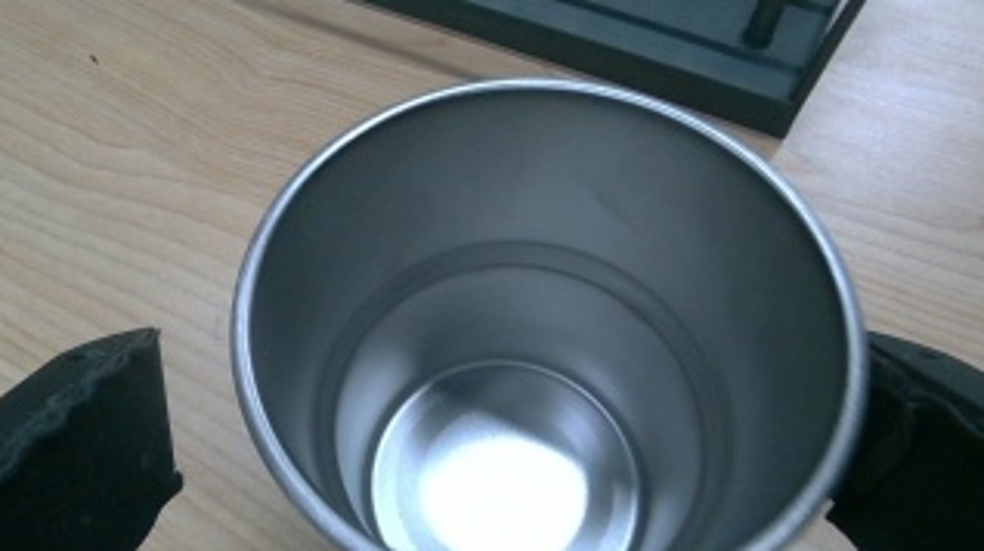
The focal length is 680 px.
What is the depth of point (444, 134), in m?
0.110
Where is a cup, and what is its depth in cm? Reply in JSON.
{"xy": [536, 388], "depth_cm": 14.8}
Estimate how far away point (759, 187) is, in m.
0.093
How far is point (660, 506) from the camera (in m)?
0.128
